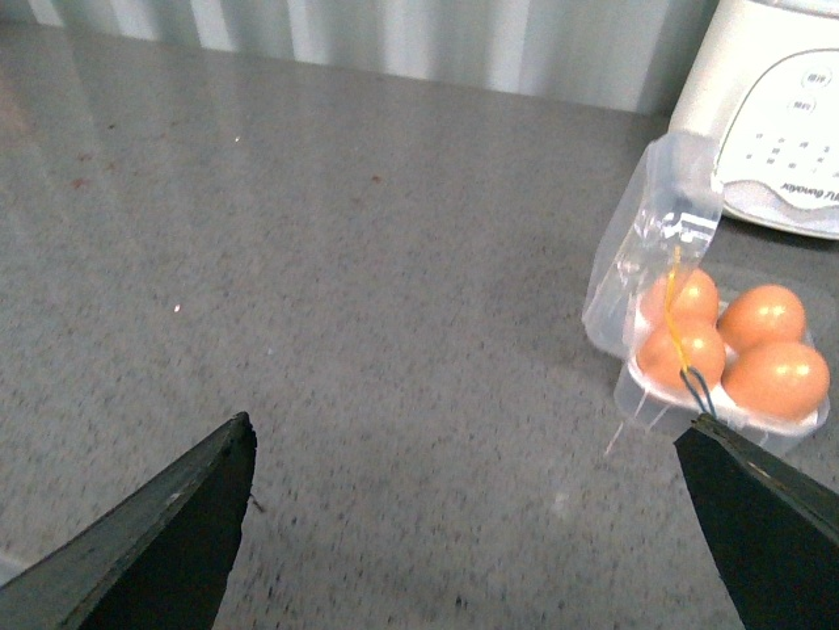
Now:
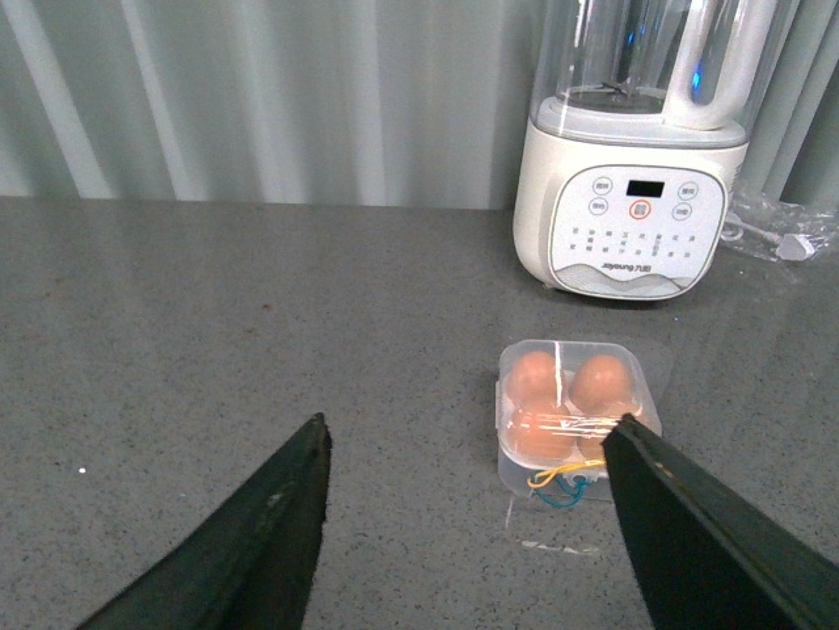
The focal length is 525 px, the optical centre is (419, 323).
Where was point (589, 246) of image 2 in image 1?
[771, 158]
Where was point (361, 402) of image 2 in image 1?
[467, 292]
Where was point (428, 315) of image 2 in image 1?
[551, 215]
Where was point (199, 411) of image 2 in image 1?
[296, 272]
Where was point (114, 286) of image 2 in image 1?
[225, 137]
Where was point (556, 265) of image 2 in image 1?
[720, 178]
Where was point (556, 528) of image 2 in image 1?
[674, 470]
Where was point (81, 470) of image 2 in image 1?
[176, 308]
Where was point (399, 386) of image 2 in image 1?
[510, 283]
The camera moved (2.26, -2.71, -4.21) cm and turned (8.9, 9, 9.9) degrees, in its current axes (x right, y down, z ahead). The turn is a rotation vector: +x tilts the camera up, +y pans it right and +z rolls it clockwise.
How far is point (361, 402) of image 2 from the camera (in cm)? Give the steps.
In image 1: (467, 292)
Lens distortion: small
With the camera's turn undone = (467, 292) rotated by (-8.9, -9, -9.9) degrees = (386, 373)
Parallax in y = 373 - 402 = -29 px
Pixels from centre = 373 - 323 = 50 px
Depth = (focal length * move down - pixels from centre * move ahead) / parallax = (525 * (-2.71) - 50 * (-4.21)) / (-29) = (-1422.75 - (-210.5)) / (-29) = -1212.25 / (-29) = 41.8 cm
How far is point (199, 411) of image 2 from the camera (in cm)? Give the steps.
In image 1: (296, 272)
Lens distortion: small
With the camera's turn undone = (296, 272) rotated by (-8.9, -9, -9.9) degrees = (205, 383)
Parallax in y = 383 - 411 = -28 px
Pixels from centre = 383 - 323 = 60 px
Depth = (focal length * move down - pixels from centre * move ahead) / parallax = (525 * (-2.71) - 60 * (-4.21)) / (-28) = (-1422.75 - (-252.6)) / (-28) = -1170.15 / (-28) = 41.8 cm
